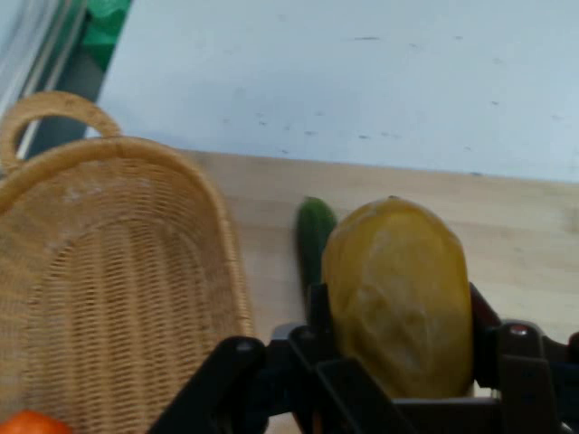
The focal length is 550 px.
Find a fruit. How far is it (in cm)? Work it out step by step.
Position in the image: (398, 299)
Edges: (330, 305), (469, 293)
Size in the image = sqrt((469 - 330)**2 + (305 - 293)**2) = 140 px
Actual size ~ 3.9 cm
Depth = focal length * actual size / size in the image = 550 * 3.9 / 140 = 15.3 cm
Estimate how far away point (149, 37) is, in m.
0.63
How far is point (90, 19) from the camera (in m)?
0.67
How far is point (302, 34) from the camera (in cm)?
58.1
